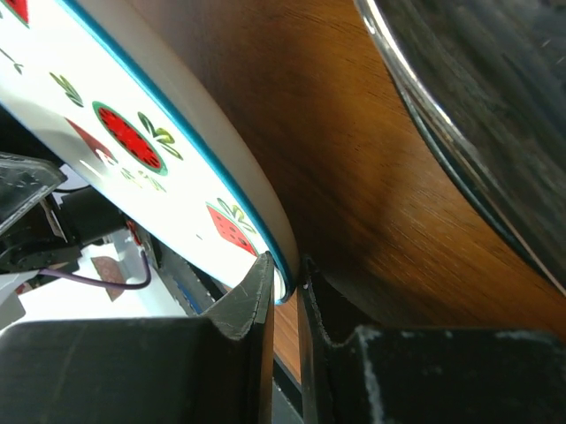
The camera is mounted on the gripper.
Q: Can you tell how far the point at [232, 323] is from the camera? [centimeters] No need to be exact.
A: Close to 7 cm.
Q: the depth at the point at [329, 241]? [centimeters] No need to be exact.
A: About 13 cm from the camera.
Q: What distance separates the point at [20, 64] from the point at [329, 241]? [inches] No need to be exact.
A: It's about 6 in.
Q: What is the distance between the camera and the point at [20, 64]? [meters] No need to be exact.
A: The point at [20, 64] sits about 0.15 m away.
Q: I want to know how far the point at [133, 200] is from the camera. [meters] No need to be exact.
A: 0.22 m.
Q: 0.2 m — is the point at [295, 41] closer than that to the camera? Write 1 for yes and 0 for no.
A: 1
